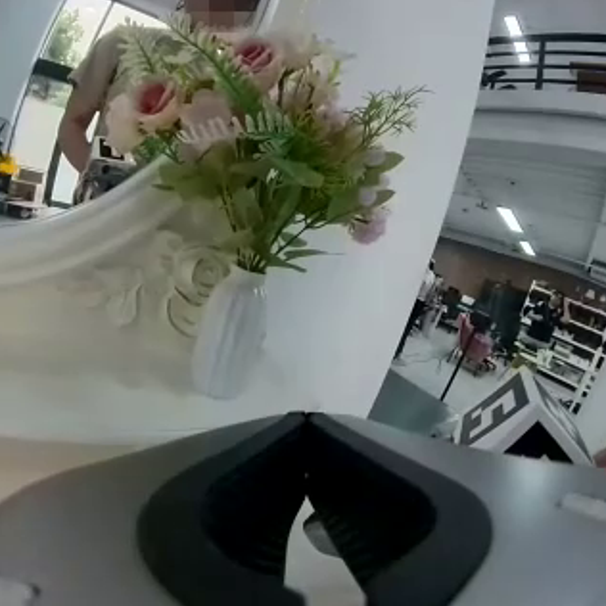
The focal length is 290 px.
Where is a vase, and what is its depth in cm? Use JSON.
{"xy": [227, 334], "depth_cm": 23.9}
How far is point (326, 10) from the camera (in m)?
0.318
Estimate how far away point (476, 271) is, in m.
4.545
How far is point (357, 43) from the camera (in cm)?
36.8
